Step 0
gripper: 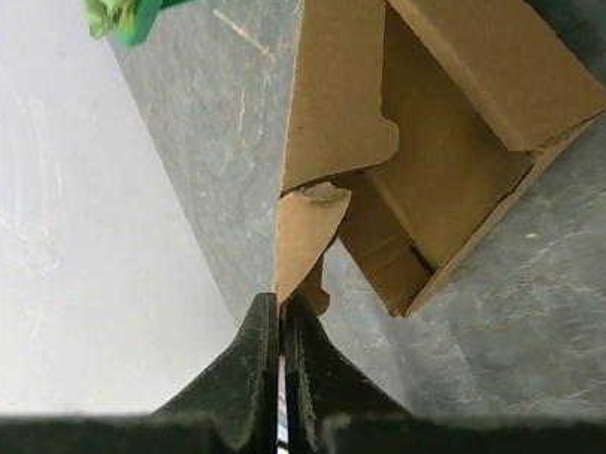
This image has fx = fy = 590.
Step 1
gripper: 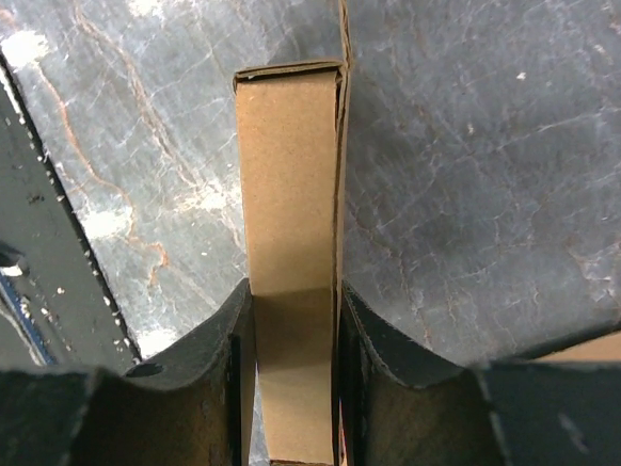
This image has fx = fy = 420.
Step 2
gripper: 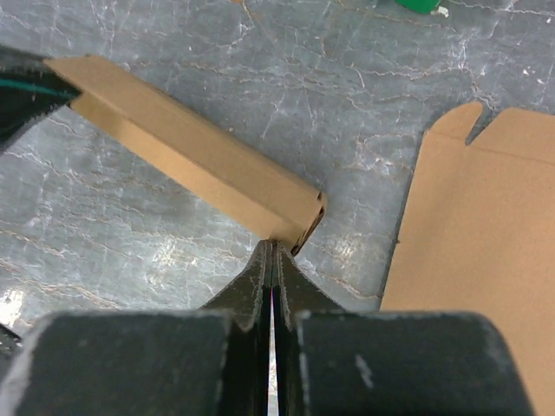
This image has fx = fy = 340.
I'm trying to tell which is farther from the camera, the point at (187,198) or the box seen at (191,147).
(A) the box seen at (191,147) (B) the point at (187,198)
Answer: B
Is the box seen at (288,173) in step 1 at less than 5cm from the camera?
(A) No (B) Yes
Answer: A
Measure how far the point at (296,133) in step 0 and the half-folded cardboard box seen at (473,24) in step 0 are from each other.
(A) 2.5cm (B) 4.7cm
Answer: B
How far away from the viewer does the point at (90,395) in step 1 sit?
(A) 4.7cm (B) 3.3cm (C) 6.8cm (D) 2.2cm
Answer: B
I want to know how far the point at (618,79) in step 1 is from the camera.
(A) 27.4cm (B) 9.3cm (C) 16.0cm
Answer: C
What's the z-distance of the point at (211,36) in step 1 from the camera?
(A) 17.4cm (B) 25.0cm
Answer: A
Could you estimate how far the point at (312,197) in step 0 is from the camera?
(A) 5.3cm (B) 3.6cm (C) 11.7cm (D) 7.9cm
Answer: C
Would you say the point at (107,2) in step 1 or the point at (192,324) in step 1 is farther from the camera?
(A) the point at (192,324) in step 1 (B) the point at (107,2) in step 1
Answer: A
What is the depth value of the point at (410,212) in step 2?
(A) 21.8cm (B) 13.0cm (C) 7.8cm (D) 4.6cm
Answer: A
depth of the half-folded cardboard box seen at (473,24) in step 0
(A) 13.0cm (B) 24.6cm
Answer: A
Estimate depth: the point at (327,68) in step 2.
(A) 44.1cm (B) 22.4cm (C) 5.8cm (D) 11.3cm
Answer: B
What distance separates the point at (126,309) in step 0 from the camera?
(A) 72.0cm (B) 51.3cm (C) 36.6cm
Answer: A
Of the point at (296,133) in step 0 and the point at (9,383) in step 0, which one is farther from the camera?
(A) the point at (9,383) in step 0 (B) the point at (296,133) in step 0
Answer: A
